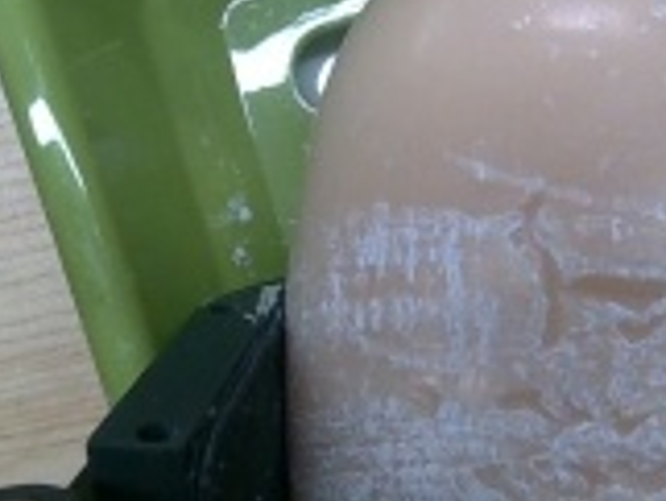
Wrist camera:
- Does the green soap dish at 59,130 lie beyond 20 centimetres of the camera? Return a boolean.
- False
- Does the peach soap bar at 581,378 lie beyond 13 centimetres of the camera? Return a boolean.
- False
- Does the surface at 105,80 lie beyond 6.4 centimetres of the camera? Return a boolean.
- True
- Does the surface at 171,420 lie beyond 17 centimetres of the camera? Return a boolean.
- False
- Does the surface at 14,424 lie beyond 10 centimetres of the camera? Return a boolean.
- True
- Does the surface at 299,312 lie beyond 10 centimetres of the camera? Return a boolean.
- False
